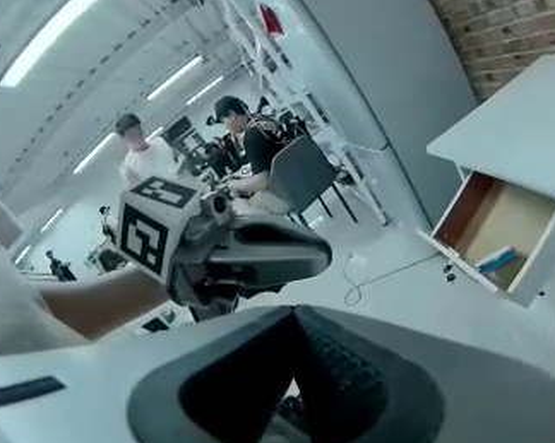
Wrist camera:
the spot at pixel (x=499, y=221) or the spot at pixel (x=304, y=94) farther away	the spot at pixel (x=304, y=94)
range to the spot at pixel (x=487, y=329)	0.81m
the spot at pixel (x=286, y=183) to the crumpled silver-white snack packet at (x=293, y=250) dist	crumpled silver-white snack packet not found
